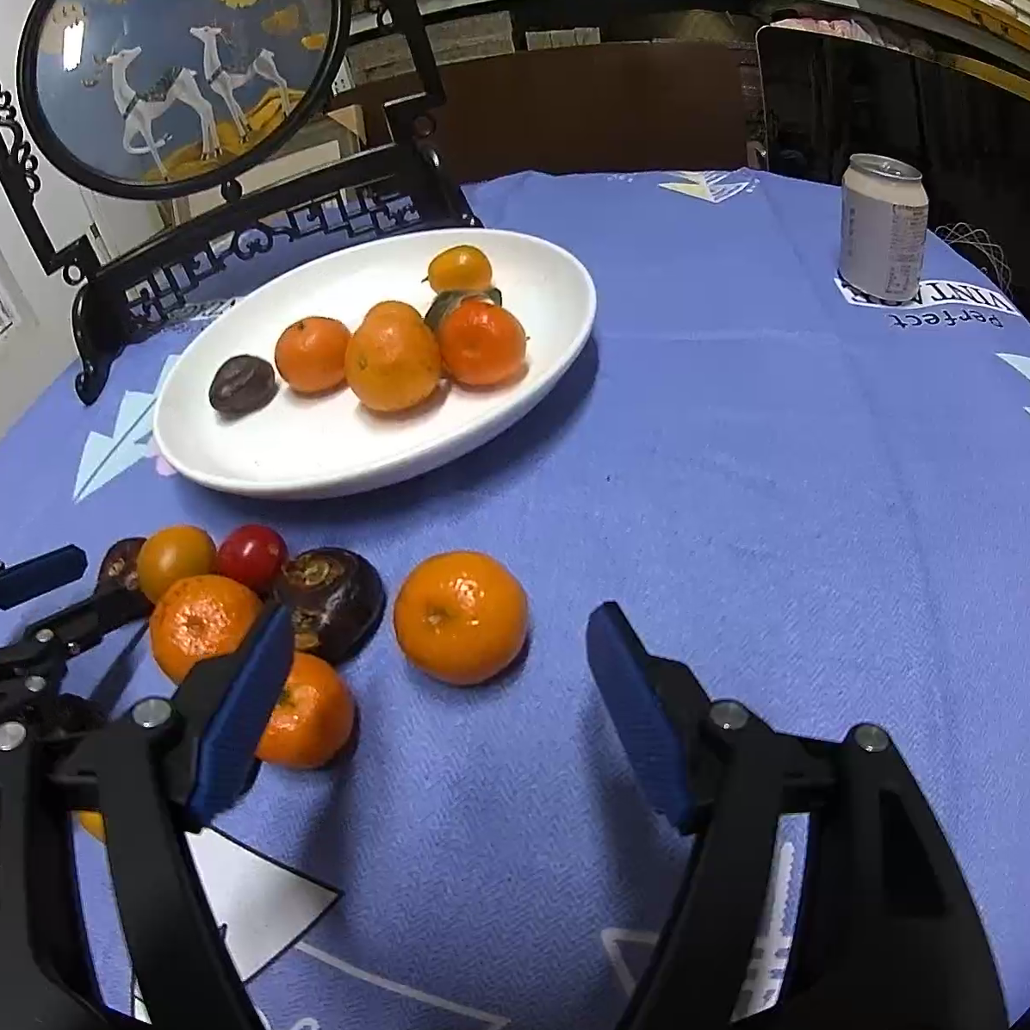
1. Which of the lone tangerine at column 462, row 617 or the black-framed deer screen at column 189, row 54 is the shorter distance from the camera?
The lone tangerine is closer.
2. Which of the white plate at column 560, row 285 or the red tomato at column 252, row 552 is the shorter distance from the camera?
The red tomato is closer.
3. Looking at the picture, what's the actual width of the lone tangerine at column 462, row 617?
The lone tangerine at column 462, row 617: about 41 millimetres.
